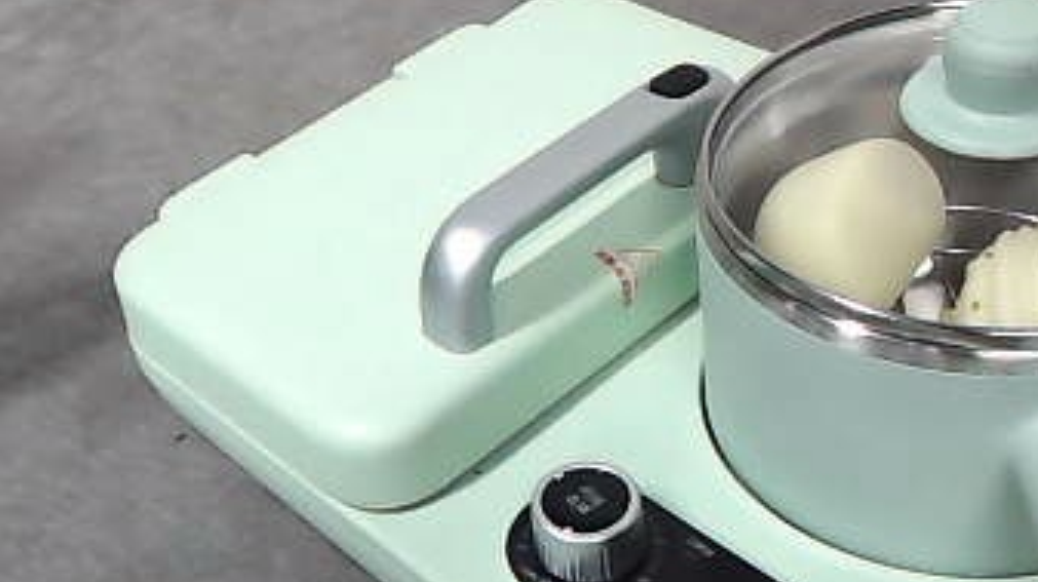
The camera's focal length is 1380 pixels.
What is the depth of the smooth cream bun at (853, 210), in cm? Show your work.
True size ≈ 4.9 cm
Edges: (785, 176), (931, 249)
Size in the image = √((931 - 785)² + (249 - 176)²) = 163 px
Depth = focal length × true size / size in the image = 1380 × 4.9 / 163 = 41.5 cm
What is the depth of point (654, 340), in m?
0.482
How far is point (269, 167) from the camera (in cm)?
53.4
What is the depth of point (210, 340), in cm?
47.2
